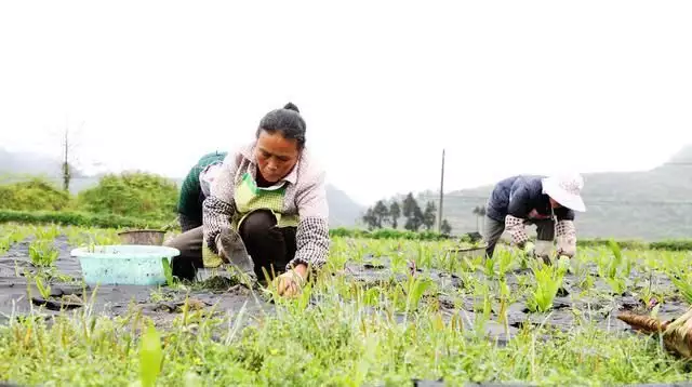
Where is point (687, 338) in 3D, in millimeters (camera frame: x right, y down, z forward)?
(988, 421, 2082)

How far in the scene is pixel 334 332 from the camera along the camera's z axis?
6.86 ft

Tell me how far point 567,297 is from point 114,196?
14288 millimetres

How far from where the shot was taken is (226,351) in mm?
1869

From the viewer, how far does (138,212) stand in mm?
16281

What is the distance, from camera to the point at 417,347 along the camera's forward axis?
195 cm

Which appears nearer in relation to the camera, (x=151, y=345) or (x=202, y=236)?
(x=151, y=345)

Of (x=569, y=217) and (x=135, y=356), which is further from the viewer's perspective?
(x=569, y=217)

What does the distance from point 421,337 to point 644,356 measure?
26.6 inches

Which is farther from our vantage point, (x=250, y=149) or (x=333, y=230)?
(x=333, y=230)

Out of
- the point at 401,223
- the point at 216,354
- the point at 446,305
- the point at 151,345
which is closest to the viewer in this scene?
the point at 151,345

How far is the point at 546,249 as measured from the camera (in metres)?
5.52

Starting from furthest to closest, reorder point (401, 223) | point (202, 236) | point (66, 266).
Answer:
1. point (401, 223)
2. point (66, 266)
3. point (202, 236)

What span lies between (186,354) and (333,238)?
750cm

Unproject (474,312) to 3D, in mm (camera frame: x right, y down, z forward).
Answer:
(533, 497, 2990)

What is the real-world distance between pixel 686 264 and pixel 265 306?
4.73 meters

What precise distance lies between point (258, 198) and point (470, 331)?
1497 mm

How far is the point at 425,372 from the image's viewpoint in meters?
1.75

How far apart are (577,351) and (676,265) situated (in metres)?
4.49

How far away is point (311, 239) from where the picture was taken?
10.6ft

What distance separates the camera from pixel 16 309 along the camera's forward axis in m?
2.61

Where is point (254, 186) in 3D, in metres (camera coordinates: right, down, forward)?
(-0.44, -0.03, 3.43)

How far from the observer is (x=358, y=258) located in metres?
5.63
